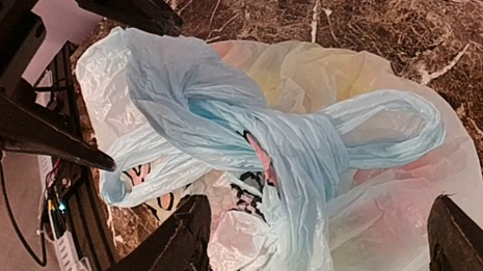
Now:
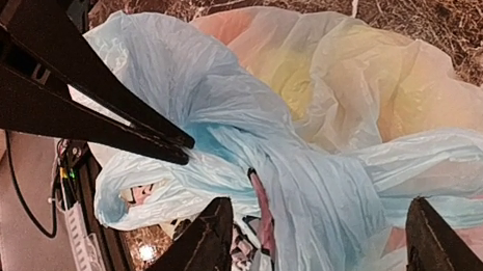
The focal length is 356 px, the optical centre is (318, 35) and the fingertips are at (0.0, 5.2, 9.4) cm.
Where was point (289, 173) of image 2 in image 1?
[277, 128]
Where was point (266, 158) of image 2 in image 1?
[256, 120]
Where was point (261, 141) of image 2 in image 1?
[248, 110]
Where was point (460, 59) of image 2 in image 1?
[400, 68]
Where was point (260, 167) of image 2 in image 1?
[253, 127]
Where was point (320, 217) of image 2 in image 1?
[304, 157]
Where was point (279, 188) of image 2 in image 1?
[272, 139]
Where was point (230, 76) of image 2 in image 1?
[215, 65]
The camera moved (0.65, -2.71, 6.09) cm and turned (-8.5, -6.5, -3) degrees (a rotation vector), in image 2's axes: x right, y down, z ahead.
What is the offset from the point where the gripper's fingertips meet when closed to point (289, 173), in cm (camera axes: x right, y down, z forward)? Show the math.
Match in image 1: (277, 128)
Lens distortion: small
Corrected for the turn = (277, 128) rotated by (8.5, 6.5, 3) degrees = (315, 72)
Parallax in y = 72 − 173 = -101 px
Pixels from centre = 72 − 35 = 37 px
Depth = (focal length × move down − pixels from centre × move ahead) / parallax = (356 × (-2.71) − 37 × 6.09) / (-101) = (-964.76 − 225.33) / (-101) = -1190.09 / (-101) = 11.8 cm
Right of the camera ≈ -1.0 cm
Down from the camera ≈ 4.8 cm
Offset = (right, down, depth) − fingertips = (-1.0, 4.8, 11.8) − (0.0, 5.2, 9.4) = (-1.0, -0.4, 2.4) cm
Is that point where the fingertips would close? no
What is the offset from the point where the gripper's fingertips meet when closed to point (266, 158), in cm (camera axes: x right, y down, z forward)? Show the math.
Match in image 1: (256, 120)
Lens distortion: small
Corrected for the turn = (256, 120) rotated by (8.5, 6.5, 3) degrees = (295, 63)
Parallax in y = 63 − 158 = -95 px
Pixels from centre = 63 − 35 = 28 px
Depth = (focal length × move down − pixels from centre × move ahead) / parallax = (356 × (-2.71) − 28 × 6.09) / (-95) = (-964.76 − 170.52) / (-95) = -1135.28 / (-95) = 12.0 cm
Right of the camera ≈ -1.9 cm
Down from the camera ≈ 4.3 cm
Offset = (right, down, depth) − fingertips = (-1.9, 4.3, 12.0) − (0.0, 5.2, 9.4) = (-1.9, -0.9, 2.6) cm
Is that point where the fingertips would close? no
